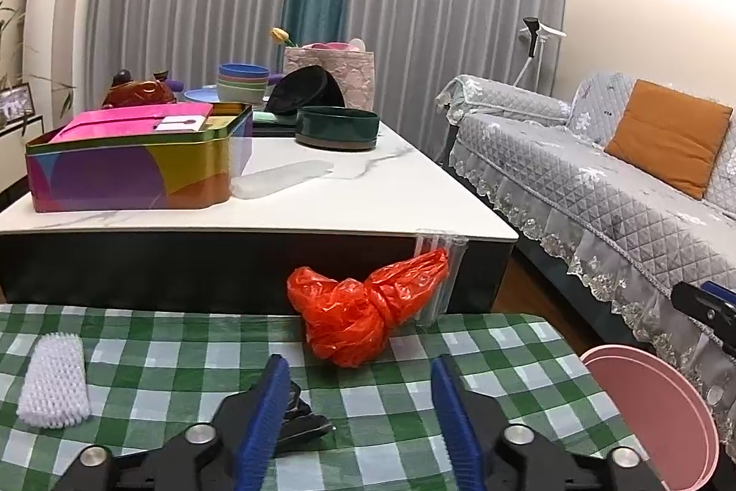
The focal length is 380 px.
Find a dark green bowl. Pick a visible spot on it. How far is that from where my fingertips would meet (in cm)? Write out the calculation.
Where the fingertips would meet: pixel (361, 366), depth ≈ 13.1 cm
Dark green bowl: pixel (325, 128), depth ≈ 56.7 cm
Ahead = object depth - fingertip depth = 56.7 - 13.1 = 43.6 cm
Right of the fingertips ≈ -5.7 cm
Down from the fingertips ≈ -25.7 cm
Distance = √(ahead² + right² + down²) = √(43.6² + (-5.7)² + (-25.7)²) = 50.9 cm
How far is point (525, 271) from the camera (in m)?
1.18
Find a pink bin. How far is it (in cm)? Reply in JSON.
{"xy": [664, 411], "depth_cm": 38.8}
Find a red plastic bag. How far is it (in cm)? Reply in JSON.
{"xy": [349, 318], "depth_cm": 29.0}
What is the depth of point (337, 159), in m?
0.54
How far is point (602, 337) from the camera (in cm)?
80.7
